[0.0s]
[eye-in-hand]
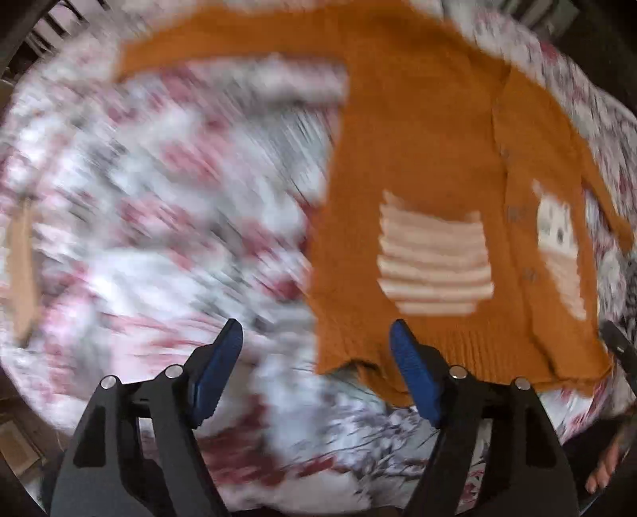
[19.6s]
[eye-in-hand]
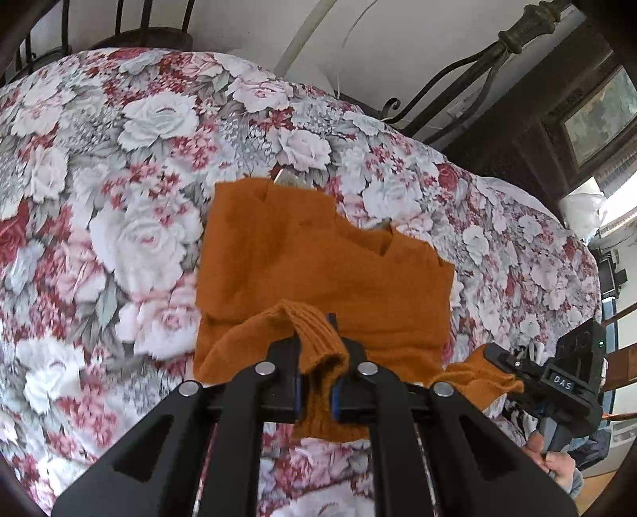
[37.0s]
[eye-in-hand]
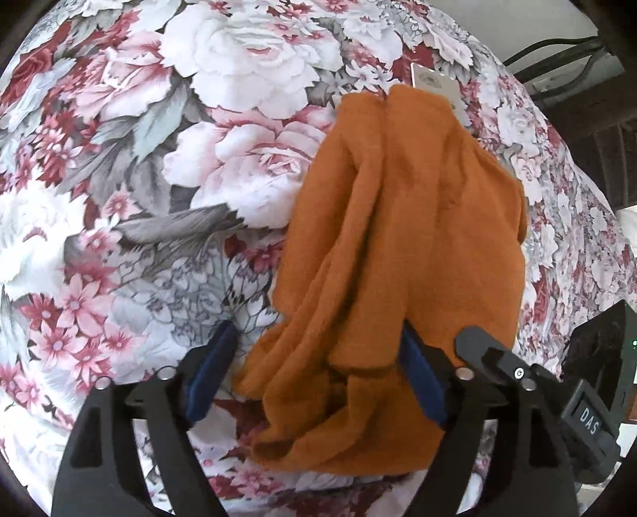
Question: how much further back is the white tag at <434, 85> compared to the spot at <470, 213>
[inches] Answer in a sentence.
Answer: The white tag at <434, 85> is 1.5 inches farther back.

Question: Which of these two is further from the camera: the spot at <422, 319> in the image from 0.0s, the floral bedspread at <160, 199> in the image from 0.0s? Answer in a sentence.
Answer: The floral bedspread at <160, 199> in the image from 0.0s is farther.

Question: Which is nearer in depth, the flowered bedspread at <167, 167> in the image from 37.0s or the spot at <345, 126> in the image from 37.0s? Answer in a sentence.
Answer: It's the flowered bedspread at <167, 167> in the image from 37.0s.

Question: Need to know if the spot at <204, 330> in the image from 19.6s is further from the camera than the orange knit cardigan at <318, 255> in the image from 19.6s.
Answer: No

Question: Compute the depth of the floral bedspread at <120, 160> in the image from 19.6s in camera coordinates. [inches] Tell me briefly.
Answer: About 7.1 inches.

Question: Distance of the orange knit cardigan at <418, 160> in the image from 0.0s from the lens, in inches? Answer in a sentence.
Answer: The orange knit cardigan at <418, 160> in the image from 0.0s sits about 6.3 inches away.

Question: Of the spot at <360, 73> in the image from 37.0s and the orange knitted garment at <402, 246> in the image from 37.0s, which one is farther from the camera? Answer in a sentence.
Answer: The more distant is the spot at <360, 73> in the image from 37.0s.

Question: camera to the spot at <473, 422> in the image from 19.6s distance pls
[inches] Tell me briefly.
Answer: Roughly 1.9 inches from the viewpoint.

